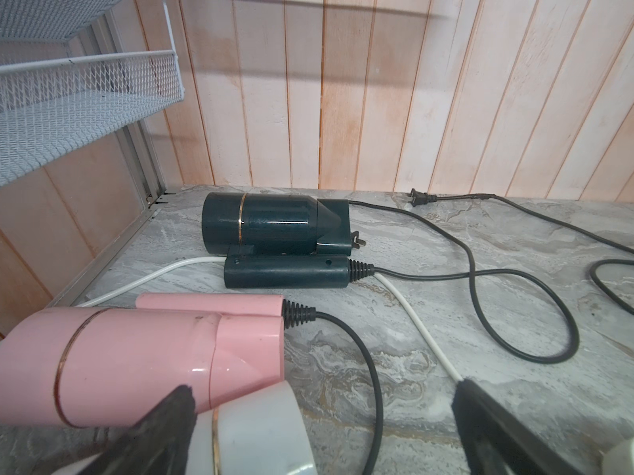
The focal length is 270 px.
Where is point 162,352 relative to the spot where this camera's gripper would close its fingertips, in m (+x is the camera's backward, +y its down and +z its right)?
(-0.058, 0.009, -0.090)

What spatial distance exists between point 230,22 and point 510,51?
386 mm

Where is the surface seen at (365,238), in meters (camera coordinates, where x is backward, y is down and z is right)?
(-0.342, 0.002, 0.063)

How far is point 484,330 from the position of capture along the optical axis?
23.8 centimetres

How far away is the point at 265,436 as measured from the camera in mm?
119

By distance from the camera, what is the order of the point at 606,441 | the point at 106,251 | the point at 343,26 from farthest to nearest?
the point at 343,26 > the point at 106,251 > the point at 606,441

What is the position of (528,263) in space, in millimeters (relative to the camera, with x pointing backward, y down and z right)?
(-311, 29, 254)

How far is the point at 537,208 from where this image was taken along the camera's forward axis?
0.41 metres

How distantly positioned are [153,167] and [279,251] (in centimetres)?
28.4

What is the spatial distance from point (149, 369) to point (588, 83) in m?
0.61

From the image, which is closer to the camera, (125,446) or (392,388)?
(125,446)

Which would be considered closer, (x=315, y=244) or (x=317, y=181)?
(x=315, y=244)

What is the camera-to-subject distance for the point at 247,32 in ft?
1.20

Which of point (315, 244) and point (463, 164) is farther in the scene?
point (463, 164)

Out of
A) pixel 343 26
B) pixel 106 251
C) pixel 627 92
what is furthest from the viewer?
pixel 627 92

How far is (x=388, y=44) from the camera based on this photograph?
37.0 centimetres

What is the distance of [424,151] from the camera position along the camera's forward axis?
1.444ft

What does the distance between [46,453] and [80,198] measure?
0.28 m

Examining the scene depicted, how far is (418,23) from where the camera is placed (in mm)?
357

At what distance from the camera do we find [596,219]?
1.291 ft

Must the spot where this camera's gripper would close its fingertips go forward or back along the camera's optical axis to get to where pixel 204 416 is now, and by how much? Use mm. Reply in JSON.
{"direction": "forward", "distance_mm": 39}

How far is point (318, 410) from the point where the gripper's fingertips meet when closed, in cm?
10.9

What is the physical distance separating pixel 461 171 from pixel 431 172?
0.05 meters

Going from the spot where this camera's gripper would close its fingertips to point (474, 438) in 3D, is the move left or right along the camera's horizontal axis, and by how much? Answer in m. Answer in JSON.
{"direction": "right", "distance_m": 0.046}

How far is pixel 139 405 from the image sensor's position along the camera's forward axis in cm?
14.5

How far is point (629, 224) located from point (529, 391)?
1.252ft

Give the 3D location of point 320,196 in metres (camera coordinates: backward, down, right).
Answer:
(-0.424, -0.061, 0.006)
